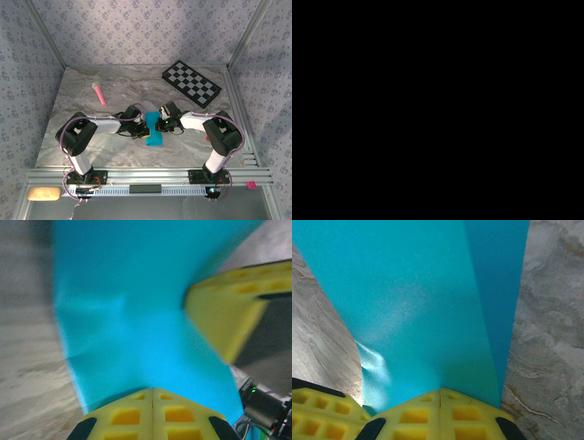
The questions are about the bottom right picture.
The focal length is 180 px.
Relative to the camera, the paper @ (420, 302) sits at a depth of eighty-seven millimetres.
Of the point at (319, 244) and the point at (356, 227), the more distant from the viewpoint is the point at (319, 244).
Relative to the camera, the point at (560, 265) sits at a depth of fifty-seven millimetres.
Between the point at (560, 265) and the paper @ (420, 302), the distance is fifty-seven millimetres.
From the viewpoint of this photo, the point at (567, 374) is sixty-two millimetres away.
